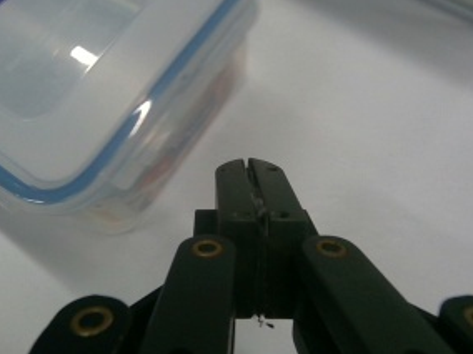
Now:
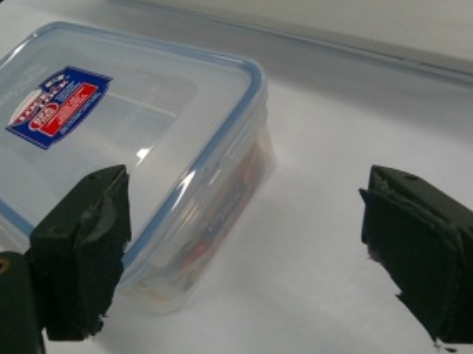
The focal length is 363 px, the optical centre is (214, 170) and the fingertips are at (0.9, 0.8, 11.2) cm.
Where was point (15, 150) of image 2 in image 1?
out of view
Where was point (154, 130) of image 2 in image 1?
[109, 25]
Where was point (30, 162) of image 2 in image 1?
out of view
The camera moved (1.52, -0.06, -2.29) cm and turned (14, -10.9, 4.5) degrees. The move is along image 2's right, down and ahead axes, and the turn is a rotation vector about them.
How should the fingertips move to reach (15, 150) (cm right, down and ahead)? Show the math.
In image 1: out of view, so can't triangulate
Depth ≈ 18.2 cm
Right of the camera = (x - centre x) × depth / focal length = (15 - 214) × 18.2 / 363 = -10.0 cm
Down from the camera = (y - centre y) × depth / focal length = (150 - 170) × 18.2 / 363 = -1.0 cm
Offset = (right, down, depth) - fingertips = (-10.0, -1.0, 18.2) - (0.9, 0.8, 11.2) = (-10.9, -1.8, 7.0) cm
Between the fingers? no
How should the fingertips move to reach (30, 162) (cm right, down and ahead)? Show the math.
In image 1: out of view, so can't triangulate
Depth ≈ 17.4 cm
Right of the camera = (x - centre x) × depth / focal length = (30 - 214) × 17.4 / 363 = -8.8 cm
Down from the camera = (y - centre y) × depth / focal length = (162 - 170) × 17.4 / 363 = -0.4 cm
Offset = (right, down, depth) - fingertips = (-8.8, -0.4, 17.4) - (0.9, 0.8, 11.2) = (-9.7, -1.2, 6.2) cm
Between the fingers? no
